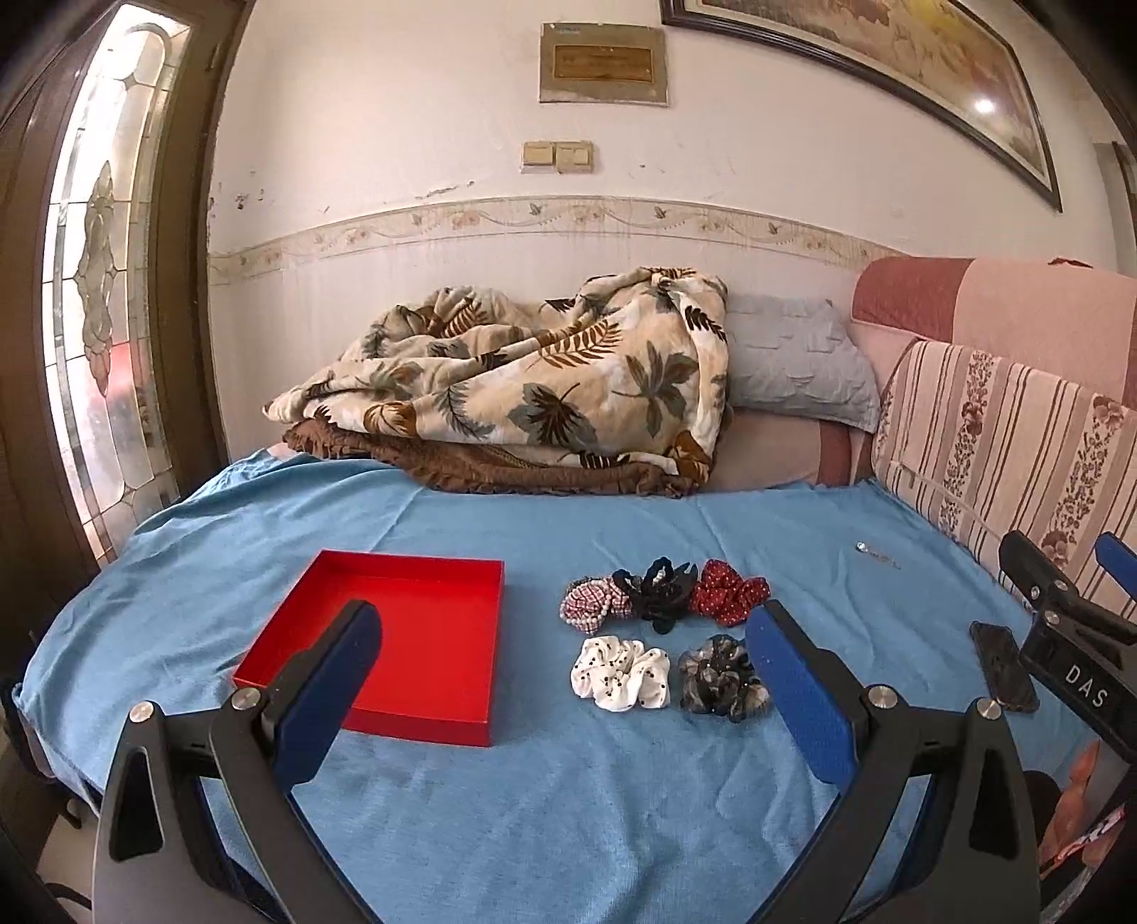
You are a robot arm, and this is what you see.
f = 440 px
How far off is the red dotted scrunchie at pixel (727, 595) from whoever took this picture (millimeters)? About 453 mm
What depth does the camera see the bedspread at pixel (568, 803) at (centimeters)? About 25.3 cm
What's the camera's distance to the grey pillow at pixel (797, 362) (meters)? About 0.742 m
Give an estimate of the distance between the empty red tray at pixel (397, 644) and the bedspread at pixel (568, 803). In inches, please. About 9.3 in
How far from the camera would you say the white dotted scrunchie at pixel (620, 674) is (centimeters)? About 34.9 cm
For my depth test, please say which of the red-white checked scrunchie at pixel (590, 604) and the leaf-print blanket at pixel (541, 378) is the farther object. The leaf-print blanket
